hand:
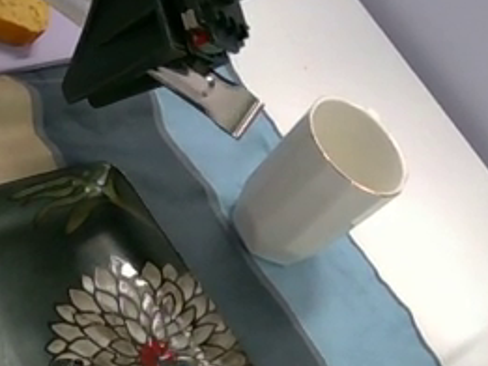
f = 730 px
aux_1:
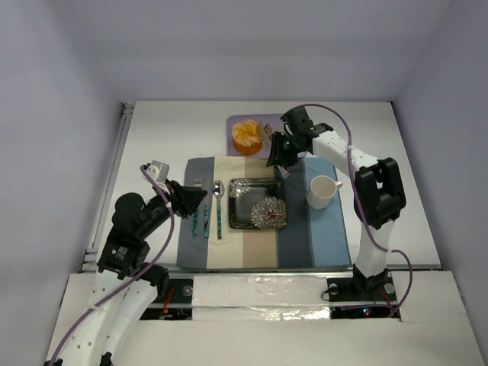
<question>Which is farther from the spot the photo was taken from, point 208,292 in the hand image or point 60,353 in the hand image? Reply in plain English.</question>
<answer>Probably point 208,292 in the hand image.</answer>
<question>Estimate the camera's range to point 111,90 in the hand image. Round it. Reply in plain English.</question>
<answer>Roughly 0.44 m from the viewpoint.</answer>
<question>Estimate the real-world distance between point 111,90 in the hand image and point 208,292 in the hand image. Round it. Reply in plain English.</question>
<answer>Roughly 0.15 m.</answer>
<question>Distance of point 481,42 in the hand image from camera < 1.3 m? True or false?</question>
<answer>true</answer>
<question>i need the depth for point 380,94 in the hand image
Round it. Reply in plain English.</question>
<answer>It's 0.81 m away.</answer>
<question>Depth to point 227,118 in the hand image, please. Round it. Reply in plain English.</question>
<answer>Estimated at 0.41 m.</answer>
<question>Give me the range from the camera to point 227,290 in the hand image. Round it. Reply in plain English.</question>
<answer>Looks like 0.52 m.</answer>
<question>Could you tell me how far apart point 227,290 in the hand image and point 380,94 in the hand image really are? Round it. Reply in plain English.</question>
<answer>Looks like 0.37 m.</answer>
